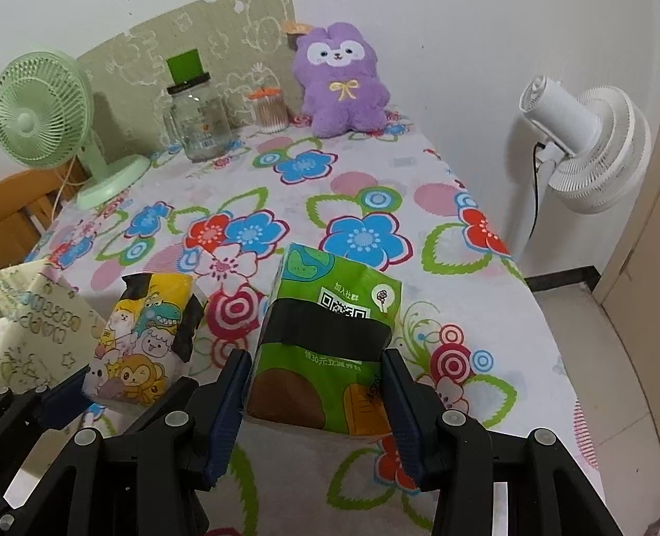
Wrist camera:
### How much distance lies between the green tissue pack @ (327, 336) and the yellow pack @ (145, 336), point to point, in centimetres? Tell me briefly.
It comes to 8.5 centimetres.

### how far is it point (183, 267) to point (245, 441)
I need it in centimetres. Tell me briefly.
The distance is about 18.5 centimetres.

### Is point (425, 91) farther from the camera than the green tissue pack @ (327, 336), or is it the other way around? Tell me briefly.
I think point (425, 91).

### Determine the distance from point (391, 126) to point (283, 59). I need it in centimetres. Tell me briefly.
About 24.1 centimetres, straight-line.

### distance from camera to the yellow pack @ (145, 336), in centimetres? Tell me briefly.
About 12.6 centimetres from the camera.

